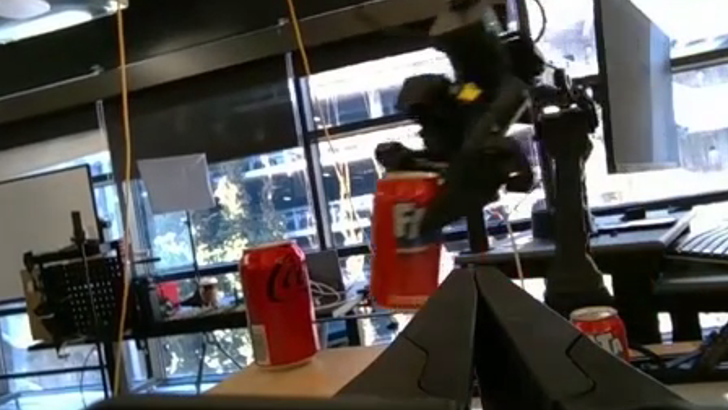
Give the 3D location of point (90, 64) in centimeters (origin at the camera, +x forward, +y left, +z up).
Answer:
(361.2, 179.9, 92.9)

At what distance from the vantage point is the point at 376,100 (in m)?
3.32

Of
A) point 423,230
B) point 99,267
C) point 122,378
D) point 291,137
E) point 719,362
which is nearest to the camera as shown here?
point 423,230

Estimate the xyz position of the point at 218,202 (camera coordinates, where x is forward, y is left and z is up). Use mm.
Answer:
(3567, 951, 16)

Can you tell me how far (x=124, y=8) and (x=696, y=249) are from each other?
11.775ft

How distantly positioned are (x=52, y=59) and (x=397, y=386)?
4.28 m

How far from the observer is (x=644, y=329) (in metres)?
0.95

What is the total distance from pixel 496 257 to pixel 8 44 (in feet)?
12.77

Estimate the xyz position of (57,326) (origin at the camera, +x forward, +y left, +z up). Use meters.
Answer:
(2.347, 1.302, -0.518)

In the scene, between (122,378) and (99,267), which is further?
(122,378)

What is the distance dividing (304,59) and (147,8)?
1124mm

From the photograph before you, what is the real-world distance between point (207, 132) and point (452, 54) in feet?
10.77

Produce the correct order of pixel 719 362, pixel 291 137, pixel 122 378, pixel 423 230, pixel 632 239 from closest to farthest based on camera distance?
pixel 423 230 < pixel 719 362 < pixel 632 239 < pixel 122 378 < pixel 291 137

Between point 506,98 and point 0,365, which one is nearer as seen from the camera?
point 506,98

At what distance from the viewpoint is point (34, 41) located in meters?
3.69

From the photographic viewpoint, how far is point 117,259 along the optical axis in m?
2.29

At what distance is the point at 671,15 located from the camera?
118.26 inches

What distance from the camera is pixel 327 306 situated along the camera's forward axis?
7.012 ft

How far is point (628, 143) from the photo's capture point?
98.5 centimetres

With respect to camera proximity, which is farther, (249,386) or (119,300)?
(119,300)

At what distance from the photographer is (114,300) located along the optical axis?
230.3 cm

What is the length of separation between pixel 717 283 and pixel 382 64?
268.1cm

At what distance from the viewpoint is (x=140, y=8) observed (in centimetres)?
353.9
